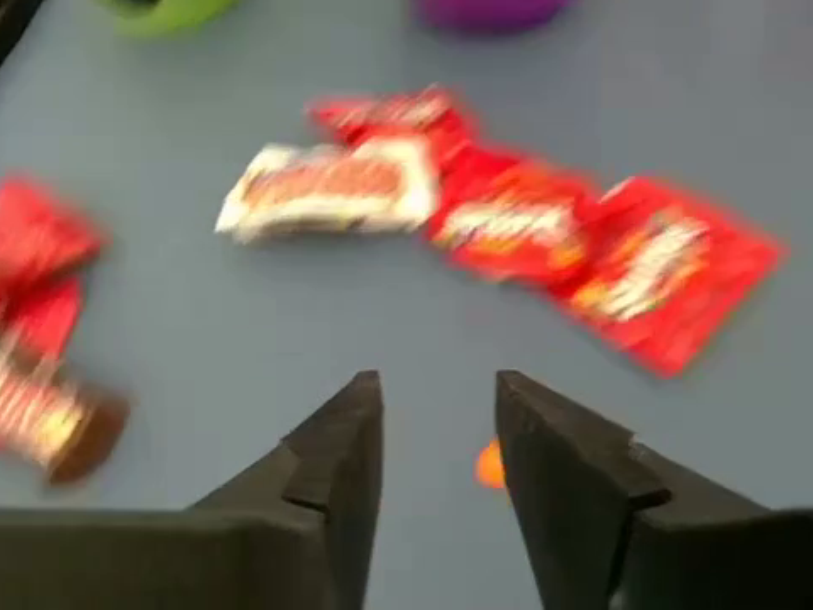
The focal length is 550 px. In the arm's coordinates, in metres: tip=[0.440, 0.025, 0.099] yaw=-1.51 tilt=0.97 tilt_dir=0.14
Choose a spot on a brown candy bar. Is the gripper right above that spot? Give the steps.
Brown candy bar: at (2, 388)
Spot straight below the gripper: (452, 532)
Error right in the picture ≈ -0.180 m
Error up in the picture ≈ 0.056 m
Picture right, in the arm's axes = (cos(yaw), sin(yaw)) = (cos(-1.51), sin(-1.51)) = (0.061, -0.998)
Picture up, in the arm's axes = (-sin(yaw), cos(yaw)) = (0.998, 0.061)
Move = error right × picture right + error up × picture up = -0.180 × (0.061, -0.998) + 0.056 × (0.998, 0.061) = (0.045, 0.183) m
New position = tip + move = (0.440, 0.025) + (0.045, 0.183) = (0.485, 0.208) m
Length of the move = √(0.045² + 0.183²) = 0.188 m
Lined up (within 0.02 m)? 0.188 ≥ 0.02, so no
